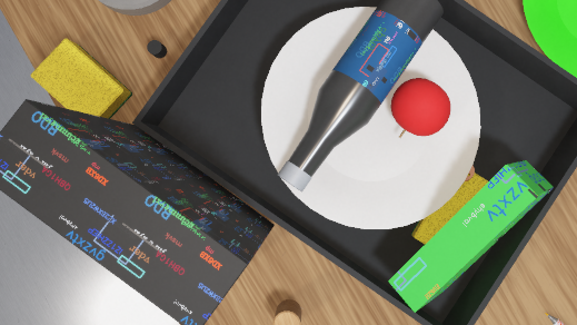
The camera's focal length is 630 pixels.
Operator: Checking: how far is the bottle at [364, 76] from my camera right now in m? Format: JSON
Robot: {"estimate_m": 0.602}
Operator: Tell me the distance from the camera to the plate at [376, 155]. Give it in m. Format: JSON
Robot: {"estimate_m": 0.676}
Operator: Check which of the box at [470, 233] and the spot at [463, 188] is farther from the camera. Format: JSON
Robot: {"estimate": "spot at [463, 188]"}
Operator: i need the depth for the spot at [149, 45]
Give it in m. Format: JSON
Robot: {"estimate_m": 0.704}
Operator: If I'm looking through this camera, how far away is the cylinder at [287, 319] in m? Format: JSON
Robot: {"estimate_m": 0.662}
Operator: How much farther from the viewer is the spot at [25, 288] than the spot at [155, 169] in m? Format: JSON
Robot: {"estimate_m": 1.049}
Operator: Less than 1.1 m between the lens and the spot at [352, 16]? Format: JSON
Robot: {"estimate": true}
